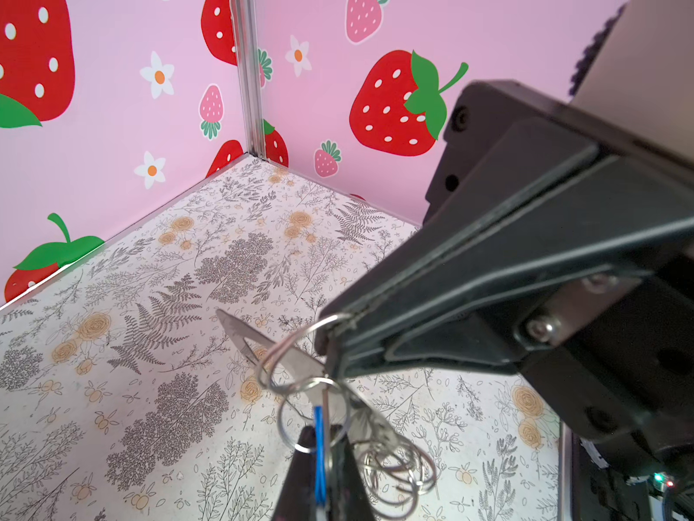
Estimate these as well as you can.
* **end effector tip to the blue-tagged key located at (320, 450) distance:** 1.6 centimetres
